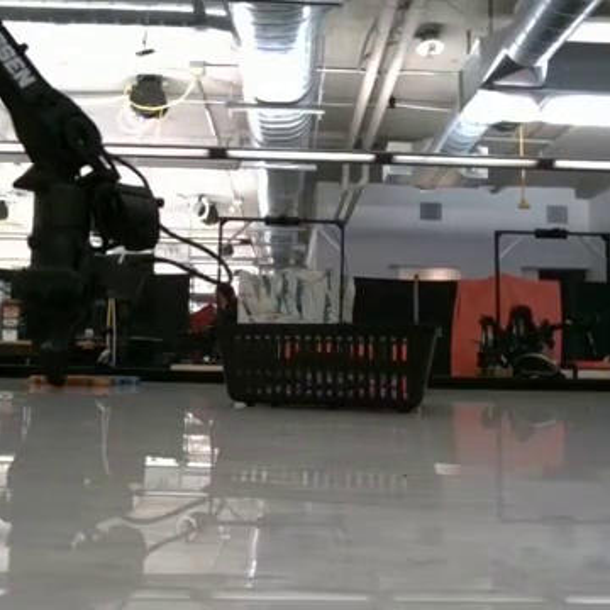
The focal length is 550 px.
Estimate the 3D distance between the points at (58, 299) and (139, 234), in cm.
13.7
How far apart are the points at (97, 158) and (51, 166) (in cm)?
4.9
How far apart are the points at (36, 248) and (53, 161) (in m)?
0.094
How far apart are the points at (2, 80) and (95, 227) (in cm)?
16.4
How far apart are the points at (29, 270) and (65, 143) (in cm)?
15.8
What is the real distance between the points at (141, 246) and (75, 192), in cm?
9.8
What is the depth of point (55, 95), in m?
0.566
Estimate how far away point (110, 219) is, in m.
0.597
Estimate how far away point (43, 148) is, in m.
0.566
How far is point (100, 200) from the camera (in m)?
0.605
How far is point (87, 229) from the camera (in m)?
0.579
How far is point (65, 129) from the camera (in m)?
0.562
